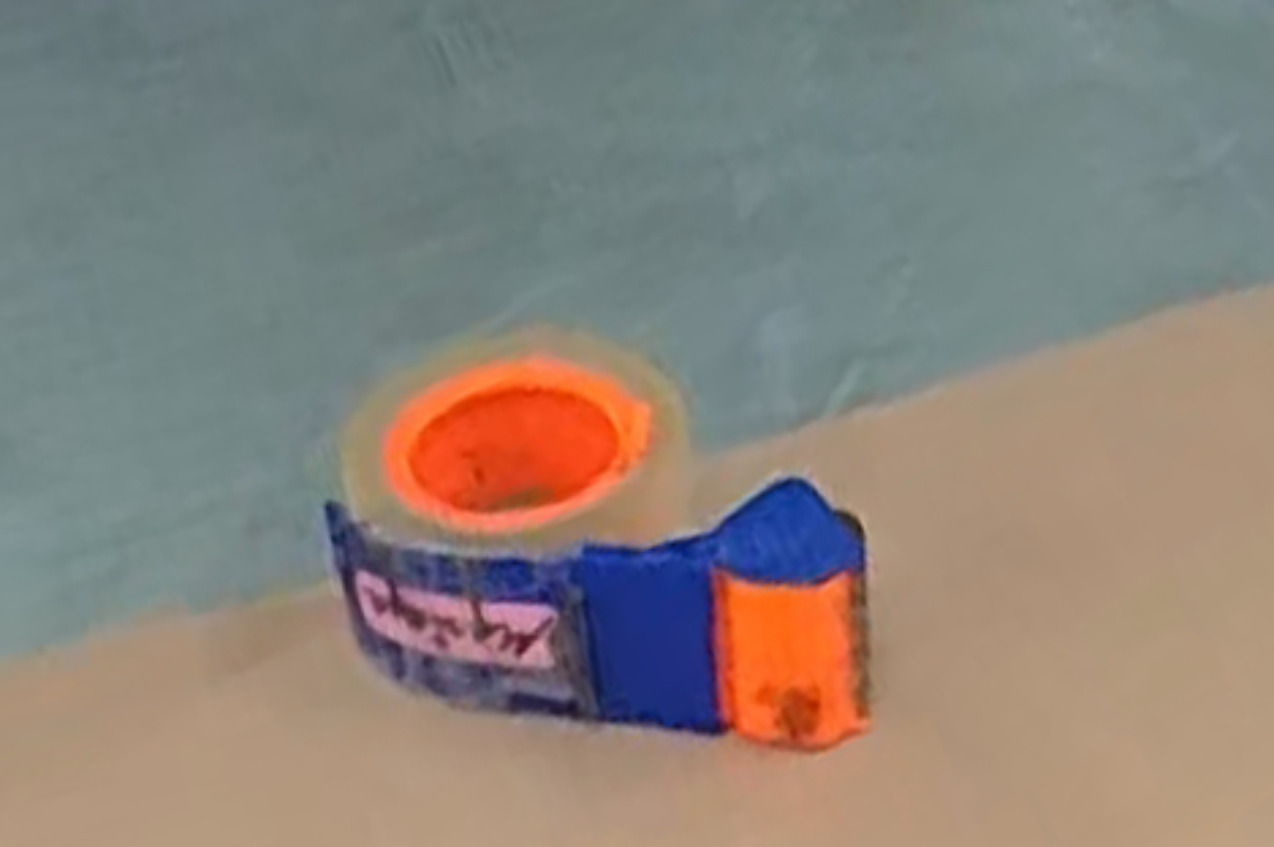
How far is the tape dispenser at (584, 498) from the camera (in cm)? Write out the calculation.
Endpoints: (325, 539), (867, 539)
Physical size ≈ 15.6 cm
Size in the image = 867 - 325 = 542 px
Focal length ≈ 2090 px
Depth = focal length × physical size / size in the image = 2090 × 15.6 / 542 = 60.2 cm
